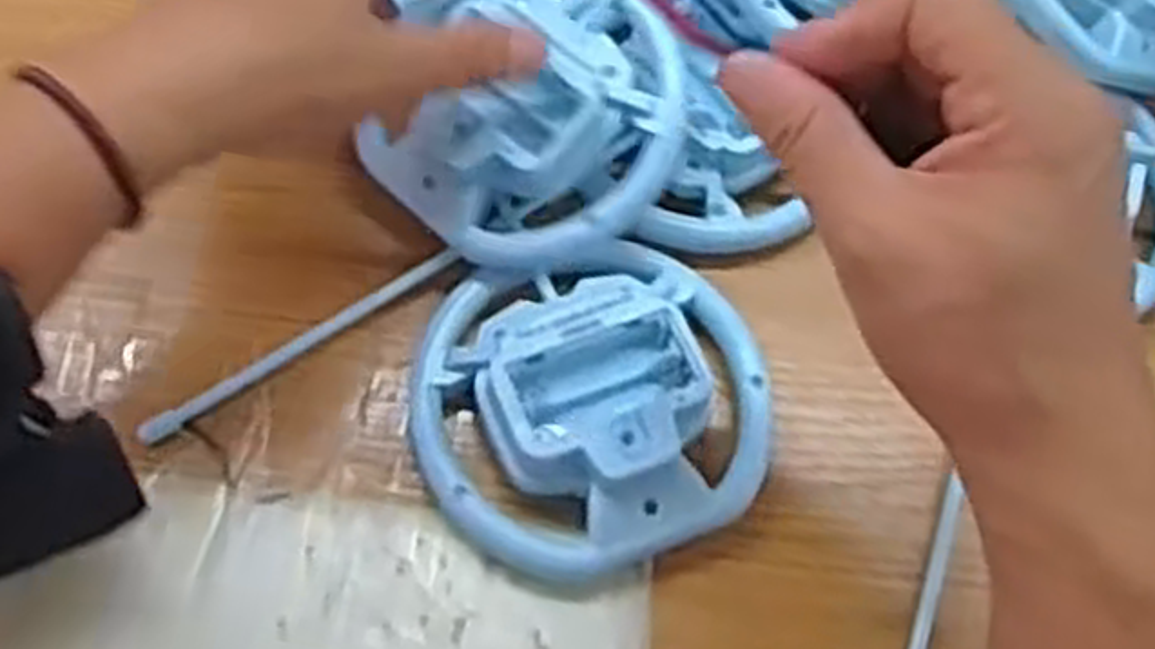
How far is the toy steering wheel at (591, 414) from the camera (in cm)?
40.7
